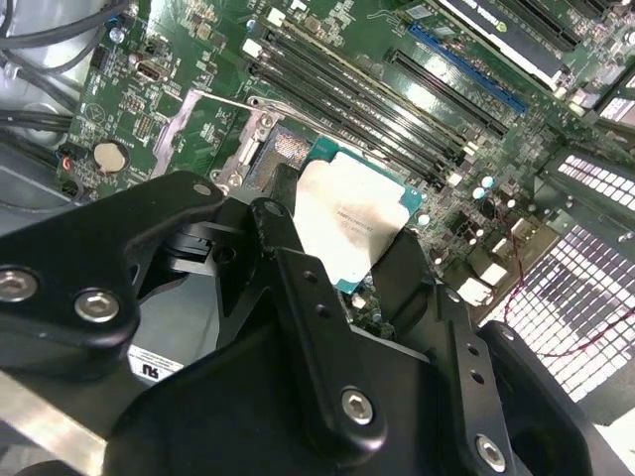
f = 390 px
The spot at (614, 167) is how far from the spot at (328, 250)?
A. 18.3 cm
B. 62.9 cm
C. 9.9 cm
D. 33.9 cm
A

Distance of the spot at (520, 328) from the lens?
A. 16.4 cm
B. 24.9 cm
B

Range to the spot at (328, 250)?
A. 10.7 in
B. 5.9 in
B

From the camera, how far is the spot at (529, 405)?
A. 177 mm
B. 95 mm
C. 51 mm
B

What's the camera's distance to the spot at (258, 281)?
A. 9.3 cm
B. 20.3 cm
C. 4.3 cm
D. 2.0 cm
A

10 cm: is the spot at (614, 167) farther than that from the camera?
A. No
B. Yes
B

